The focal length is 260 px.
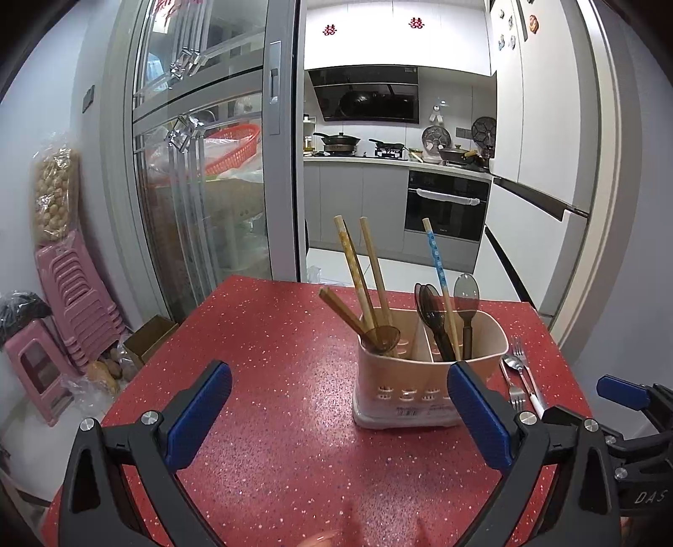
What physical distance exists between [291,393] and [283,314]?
0.18 metres

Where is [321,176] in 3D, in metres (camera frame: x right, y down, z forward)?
(-0.141, -0.861, 1.871)

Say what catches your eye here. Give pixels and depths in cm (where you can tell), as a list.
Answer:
- red speckled table [274,379]: 34.6 cm
- glass sliding door [202,168]
- blue-patterned chopstick [438,261]: 27.5 cm
- cardboard box [152,339]: 90.0 cm
- beige two-compartment utensil holder [414,389]: 23.4 cm
- metal spoon [519,367]: 33.4 cm

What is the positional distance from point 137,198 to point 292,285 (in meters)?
0.69

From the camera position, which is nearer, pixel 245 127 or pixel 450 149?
pixel 245 127

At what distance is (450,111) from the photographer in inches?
65.90

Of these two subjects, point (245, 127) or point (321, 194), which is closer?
point (245, 127)

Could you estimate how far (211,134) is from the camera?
52.4 centimetres

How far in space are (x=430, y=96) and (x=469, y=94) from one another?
355mm

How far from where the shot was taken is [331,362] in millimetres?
379

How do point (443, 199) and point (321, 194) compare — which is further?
point (321, 194)

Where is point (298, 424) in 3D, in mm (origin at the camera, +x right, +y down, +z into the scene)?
(-50, 167, 284)

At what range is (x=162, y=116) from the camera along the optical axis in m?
0.50

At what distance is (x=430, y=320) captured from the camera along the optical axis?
0.26 metres

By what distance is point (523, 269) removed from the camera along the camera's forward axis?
0.65 meters

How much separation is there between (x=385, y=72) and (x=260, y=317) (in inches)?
79.24

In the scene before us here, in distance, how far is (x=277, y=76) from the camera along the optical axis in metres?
0.38

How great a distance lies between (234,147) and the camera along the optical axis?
1.821ft
